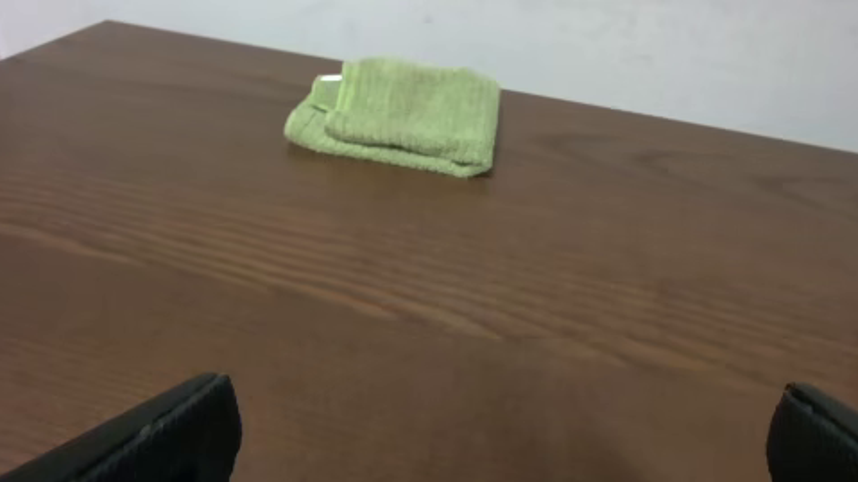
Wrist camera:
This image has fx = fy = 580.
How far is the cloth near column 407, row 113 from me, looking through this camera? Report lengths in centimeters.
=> Looks like 48.2 centimeters.
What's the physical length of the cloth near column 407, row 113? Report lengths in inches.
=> Roughly 6.2 inches.
